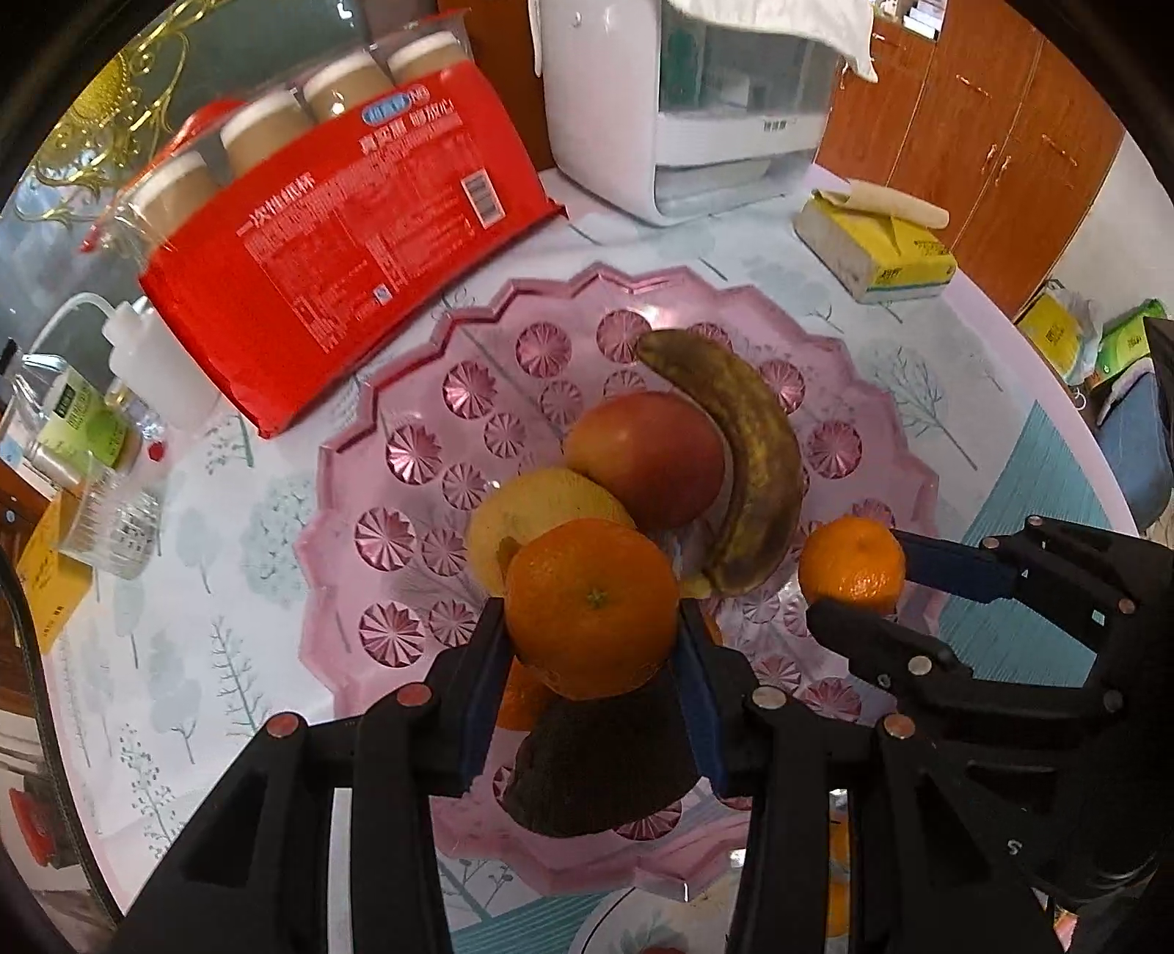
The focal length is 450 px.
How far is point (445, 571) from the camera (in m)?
0.199
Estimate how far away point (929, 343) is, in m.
0.281
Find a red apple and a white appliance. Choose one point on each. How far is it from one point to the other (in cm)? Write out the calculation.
Red apple: pixel (650, 448), depth ≈ 17.6 cm
White appliance: pixel (679, 117), depth ≈ 22.0 cm
Offset across the image ≈ 24.1 cm
Depth offset = 22.0 − 17.6 = 4.4 cm
Distance = √(offset across the image² + depth offset²) = √(24.1² + 4.4²) = 24.5 cm
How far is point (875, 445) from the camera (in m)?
0.179
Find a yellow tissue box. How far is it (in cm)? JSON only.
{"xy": [882, 256], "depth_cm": 25.7}
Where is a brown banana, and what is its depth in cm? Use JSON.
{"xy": [760, 521], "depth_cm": 18.7}
